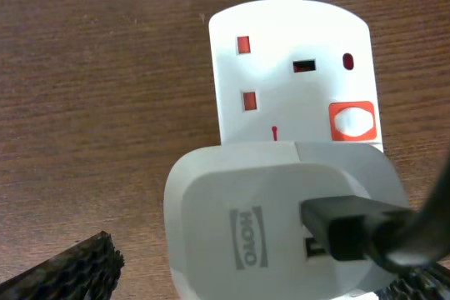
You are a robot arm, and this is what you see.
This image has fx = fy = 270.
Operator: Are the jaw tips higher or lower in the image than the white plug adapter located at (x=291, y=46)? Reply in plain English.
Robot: The jaw tips are lower in the image.
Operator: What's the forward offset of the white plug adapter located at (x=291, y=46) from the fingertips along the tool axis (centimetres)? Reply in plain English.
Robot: To be level with the white plug adapter located at (x=291, y=46), the gripper must still advance 4.9 centimetres.
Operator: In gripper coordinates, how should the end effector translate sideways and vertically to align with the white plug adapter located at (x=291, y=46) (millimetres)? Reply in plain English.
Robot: To line the gripper up with the white plug adapter located at (x=291, y=46) in its own frame, it should move 18 millimetres to the right and 63 millimetres up.
